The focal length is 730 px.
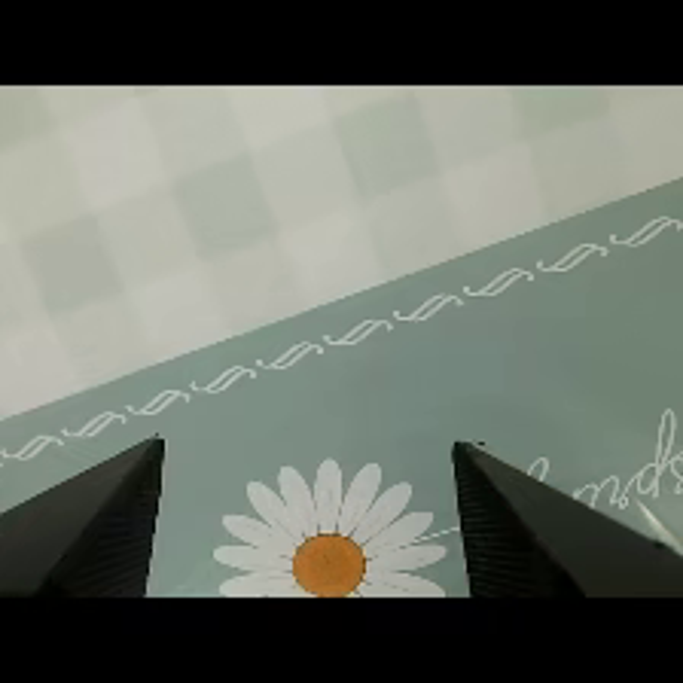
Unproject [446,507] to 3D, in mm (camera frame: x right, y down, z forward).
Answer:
(65, 78, 371)

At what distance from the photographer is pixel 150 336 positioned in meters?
0.35

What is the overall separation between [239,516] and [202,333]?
0.10m

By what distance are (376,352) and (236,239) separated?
0.09 m

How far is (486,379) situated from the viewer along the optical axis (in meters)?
0.36

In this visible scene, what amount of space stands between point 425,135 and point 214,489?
20.0 cm

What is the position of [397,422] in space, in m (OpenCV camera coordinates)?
(0.039, 0.034, 0.362)

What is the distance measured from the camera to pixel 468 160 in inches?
13.01

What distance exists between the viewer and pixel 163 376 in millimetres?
358

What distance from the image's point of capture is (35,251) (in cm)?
34.3

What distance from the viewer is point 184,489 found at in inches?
14.66

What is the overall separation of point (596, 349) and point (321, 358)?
0.432 ft

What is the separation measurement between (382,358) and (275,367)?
0.170ft

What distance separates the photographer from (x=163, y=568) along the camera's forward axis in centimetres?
38.2

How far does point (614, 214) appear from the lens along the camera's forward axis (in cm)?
33.5

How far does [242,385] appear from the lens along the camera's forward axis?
0.36m

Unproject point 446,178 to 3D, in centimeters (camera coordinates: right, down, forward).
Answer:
(5.8, -8.0, 33.2)

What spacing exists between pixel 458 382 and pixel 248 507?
4.87 inches
